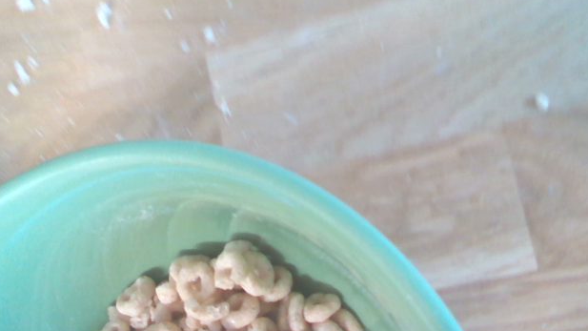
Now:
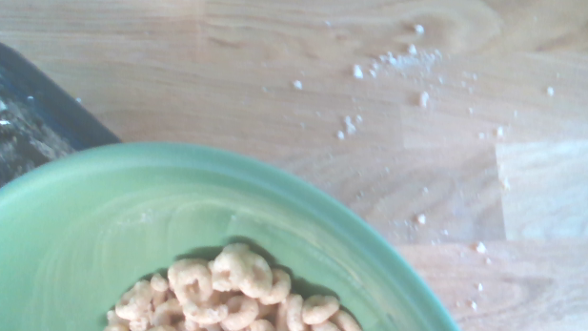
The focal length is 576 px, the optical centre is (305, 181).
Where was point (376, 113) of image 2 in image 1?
[47, 49]
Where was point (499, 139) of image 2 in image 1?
[205, 49]
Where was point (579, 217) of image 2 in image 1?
[326, 137]
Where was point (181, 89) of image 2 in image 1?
out of view
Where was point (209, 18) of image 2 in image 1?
out of view
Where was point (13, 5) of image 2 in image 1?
out of view
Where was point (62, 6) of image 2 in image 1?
out of view
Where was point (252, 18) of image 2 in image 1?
out of view
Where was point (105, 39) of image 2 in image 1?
out of view
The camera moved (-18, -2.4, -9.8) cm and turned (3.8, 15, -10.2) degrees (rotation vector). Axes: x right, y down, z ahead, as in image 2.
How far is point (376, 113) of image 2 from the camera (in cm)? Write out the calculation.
In image 1: (47, 49)
Lens distortion: small
Corrected for the turn = (47, 49) rotated by (-3.8, -15, 10.2) degrees = (-125, 6)
Disparity in x = -125 - 376 = -501 px
Pixels from centre = -125 - 305 = -430 px
Depth = (focal length * move right - pixels from centre * move ahead) / disparity = (576 * (-18) - (-430) * (-9.8)) / (-501) = (-10368 - 4214) / (-501) = -14582 / (-501) = 29.1 cm
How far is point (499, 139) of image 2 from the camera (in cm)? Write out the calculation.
In image 1: (205, 49)
Lens distortion: small
Corrected for the turn = (205, 49) rotated by (-3.8, -15, 10.2) degrees = (66, 49)
Disparity in x = 66 - 499 = -433 px
Pixels from centre = 66 - 305 = -239 px
Depth = (focal length * move right - pixels from centre * move ahead) / disparity = (576 * (-18) - (-239) * (-9.8)) / (-433) = (-10368 - 2342.2) / (-433) = -12710.2 / (-433) = 29.4 cm
